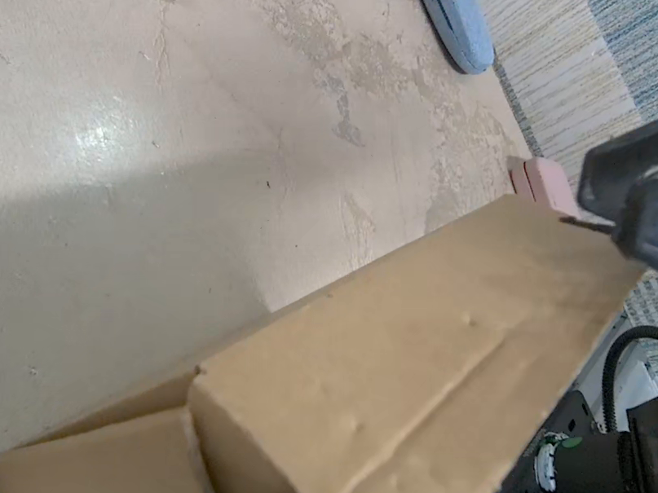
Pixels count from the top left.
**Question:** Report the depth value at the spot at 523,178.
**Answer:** 58.7 centimetres.

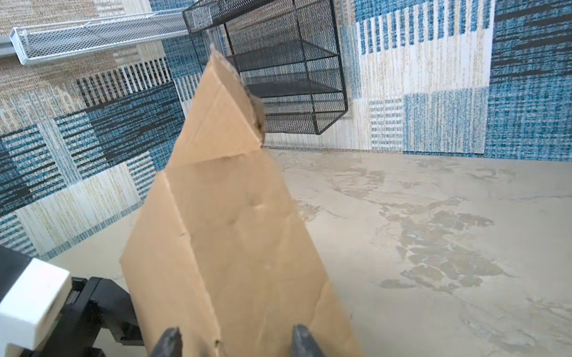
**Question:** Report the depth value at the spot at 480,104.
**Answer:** 55.9 centimetres.

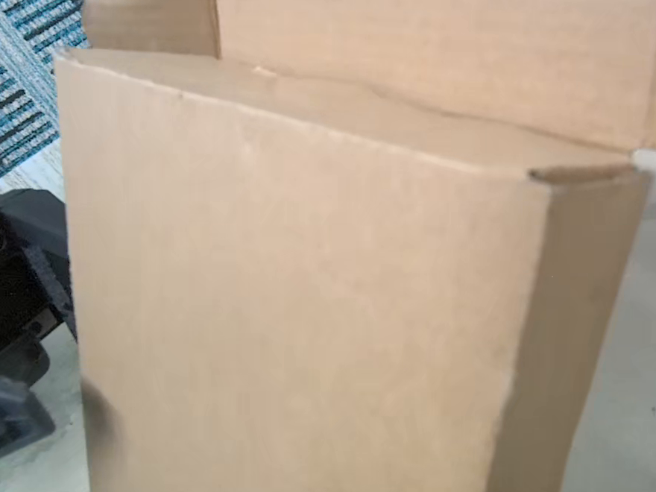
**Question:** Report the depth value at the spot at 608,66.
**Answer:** 7.0 centimetres.

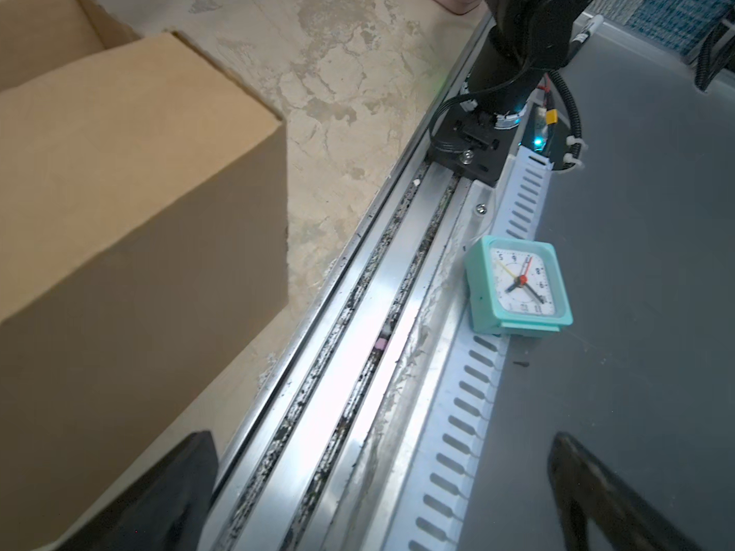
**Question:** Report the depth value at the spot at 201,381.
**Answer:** 19.7 centimetres.

